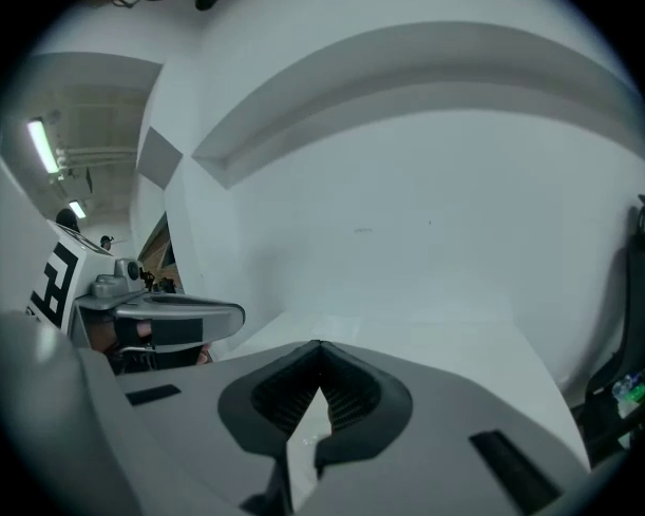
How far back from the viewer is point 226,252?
0.65 metres

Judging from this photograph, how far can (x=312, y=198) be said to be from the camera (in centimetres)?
46.5

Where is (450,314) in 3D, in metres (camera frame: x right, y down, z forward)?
(0.350, 0.156, 0.353)

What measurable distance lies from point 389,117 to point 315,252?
17.26 inches

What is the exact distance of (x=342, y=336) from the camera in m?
0.41

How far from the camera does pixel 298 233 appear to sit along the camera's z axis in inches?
20.38

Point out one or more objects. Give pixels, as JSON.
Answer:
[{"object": "ledge", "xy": [412, 84]}]

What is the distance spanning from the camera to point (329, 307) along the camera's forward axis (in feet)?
1.73

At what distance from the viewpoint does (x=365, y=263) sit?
43.7cm

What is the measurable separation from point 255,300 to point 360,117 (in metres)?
0.81

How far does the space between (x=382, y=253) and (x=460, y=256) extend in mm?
201

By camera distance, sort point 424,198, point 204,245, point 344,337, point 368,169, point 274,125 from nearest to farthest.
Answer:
point 424,198 < point 368,169 < point 344,337 < point 274,125 < point 204,245

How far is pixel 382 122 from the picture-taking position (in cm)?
32.4

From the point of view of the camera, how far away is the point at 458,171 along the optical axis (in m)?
0.28

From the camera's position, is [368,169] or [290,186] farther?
[290,186]

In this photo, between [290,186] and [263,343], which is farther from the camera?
[290,186]

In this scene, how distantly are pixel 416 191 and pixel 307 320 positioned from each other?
0.51 metres

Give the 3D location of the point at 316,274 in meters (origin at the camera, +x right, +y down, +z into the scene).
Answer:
(-0.021, 0.056, 0.523)
